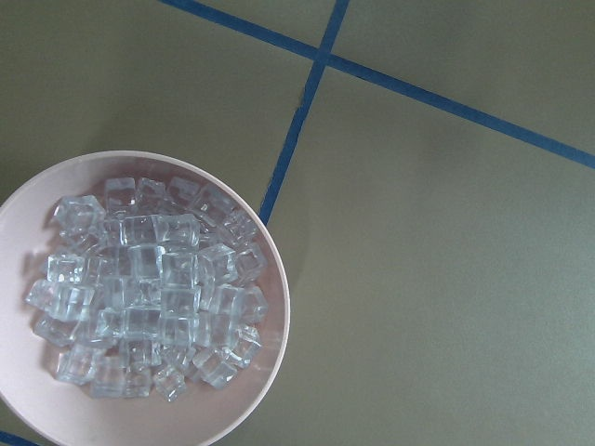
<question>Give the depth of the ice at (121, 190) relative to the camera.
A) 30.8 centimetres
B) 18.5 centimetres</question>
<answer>A</answer>
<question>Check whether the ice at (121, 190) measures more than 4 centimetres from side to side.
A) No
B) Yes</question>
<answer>A</answer>
